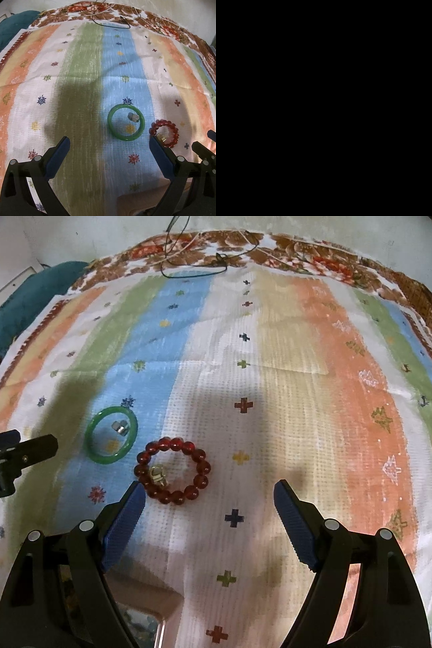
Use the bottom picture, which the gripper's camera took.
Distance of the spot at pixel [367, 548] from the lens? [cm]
Close to 5.9 centimeters.
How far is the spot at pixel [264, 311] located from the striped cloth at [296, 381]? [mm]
Best guess: 170 millimeters.
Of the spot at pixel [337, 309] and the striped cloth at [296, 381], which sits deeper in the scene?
I'd go with the spot at pixel [337, 309].
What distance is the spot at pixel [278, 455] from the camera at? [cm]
I'd say 19.0 centimeters.
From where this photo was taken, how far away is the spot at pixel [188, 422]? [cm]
21.4 centimeters or so.
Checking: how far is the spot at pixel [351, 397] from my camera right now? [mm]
About 217 millimeters.
